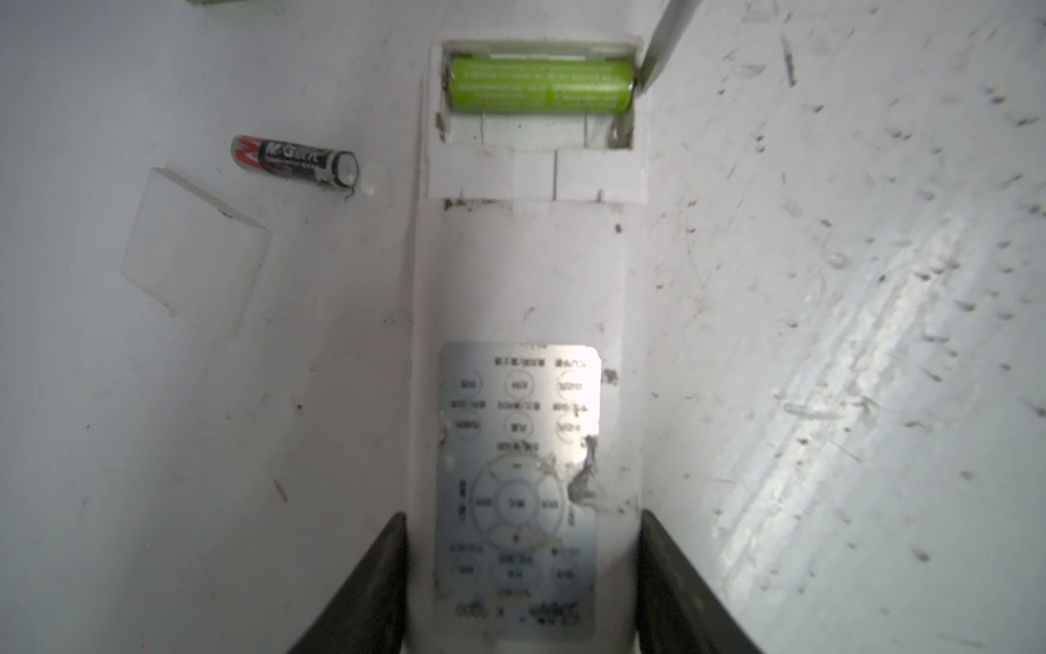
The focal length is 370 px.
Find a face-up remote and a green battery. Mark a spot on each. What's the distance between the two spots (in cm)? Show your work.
Face-up remote: pixel (517, 393), depth ≈ 7.9 cm
Green battery: pixel (488, 85), depth ≈ 8.4 cm
Gap in the image plane ≈ 6.5 cm
Depth gap = 8.4 − 7.9 = 0.5 cm
Straight-line distance = √(gap in the image plane² + depth gap²) = √(6.5² + 0.5²) = 6.5 cm
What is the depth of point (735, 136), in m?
0.087
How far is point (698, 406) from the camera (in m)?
0.091
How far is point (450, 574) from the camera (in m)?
0.078
